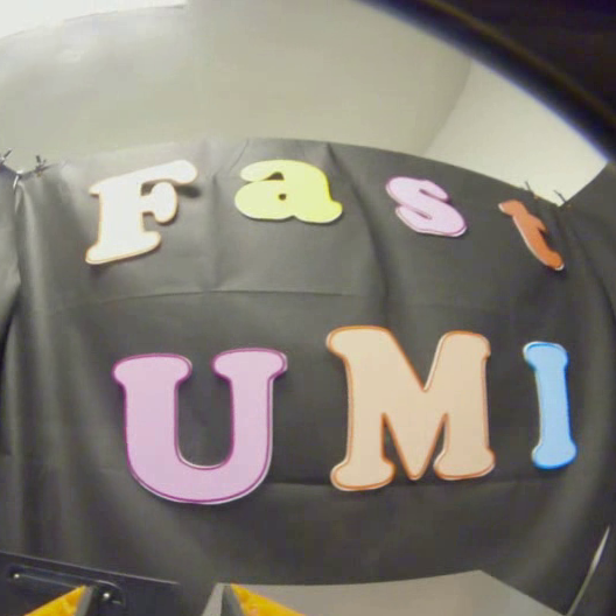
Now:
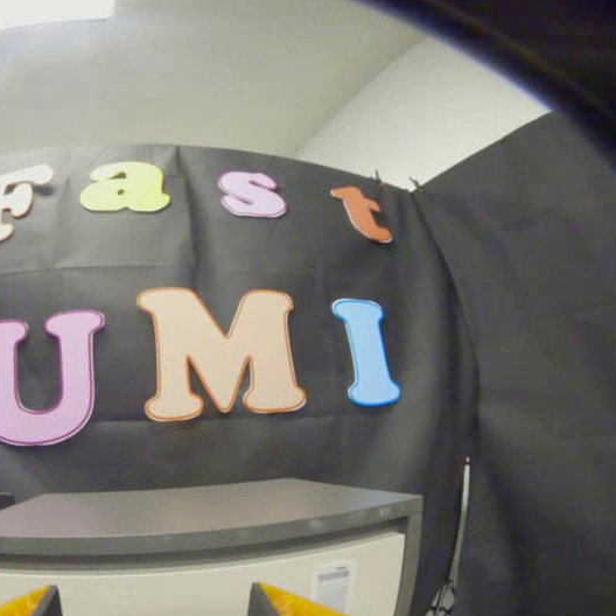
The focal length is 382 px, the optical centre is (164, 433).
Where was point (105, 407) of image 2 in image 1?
[282, 467]
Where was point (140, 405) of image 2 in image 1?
[325, 470]
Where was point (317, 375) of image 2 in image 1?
[505, 434]
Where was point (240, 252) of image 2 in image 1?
[428, 280]
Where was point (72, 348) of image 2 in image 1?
[247, 395]
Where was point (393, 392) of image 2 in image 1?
[570, 453]
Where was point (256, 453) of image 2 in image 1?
[436, 522]
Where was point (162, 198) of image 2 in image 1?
[333, 207]
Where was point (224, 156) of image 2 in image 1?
[381, 158]
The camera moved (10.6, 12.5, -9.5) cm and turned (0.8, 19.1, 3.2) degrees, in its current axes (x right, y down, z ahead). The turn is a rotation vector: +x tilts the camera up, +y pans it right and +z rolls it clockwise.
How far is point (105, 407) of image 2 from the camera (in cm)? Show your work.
Match in image 1: (282, 467)
Lens distortion: too large to triangulate
Depth by eye ≈ 72.9 cm
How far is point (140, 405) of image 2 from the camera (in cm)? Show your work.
Match in image 1: (325, 470)
Lens distortion: too large to triangulate
Depth by eye ≈ 72.7 cm
